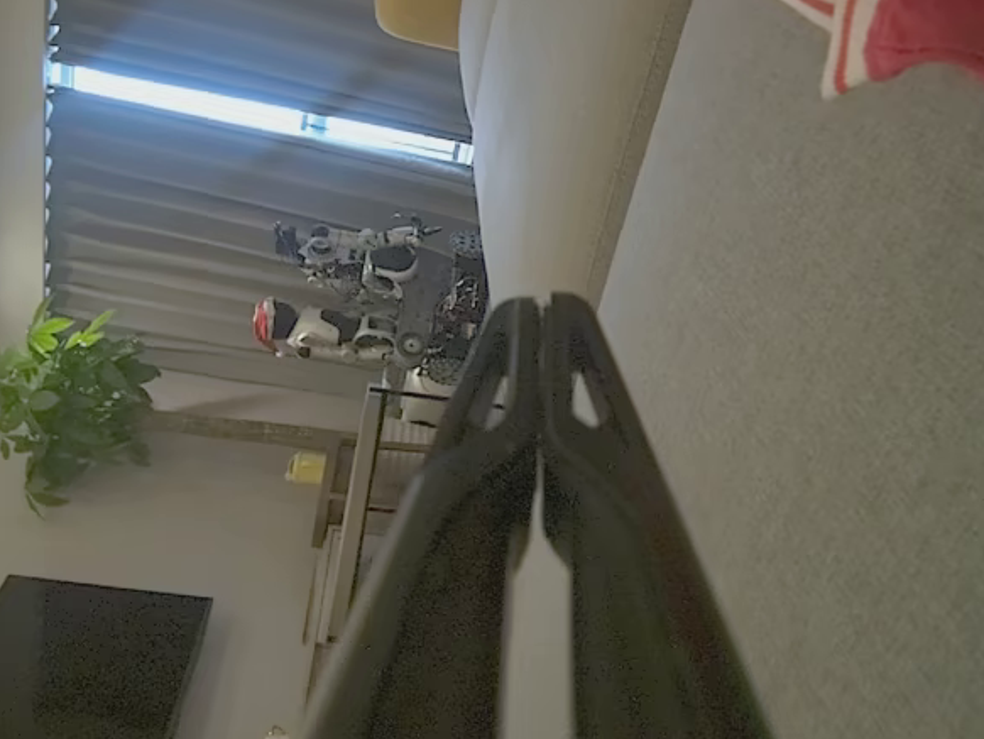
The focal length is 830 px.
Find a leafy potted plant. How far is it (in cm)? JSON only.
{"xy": [63, 398], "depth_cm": 342.2}
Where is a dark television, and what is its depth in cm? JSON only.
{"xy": [48, 724], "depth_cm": 249.8}
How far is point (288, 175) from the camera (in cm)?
402.4
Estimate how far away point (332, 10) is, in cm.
375.6
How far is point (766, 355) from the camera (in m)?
0.26
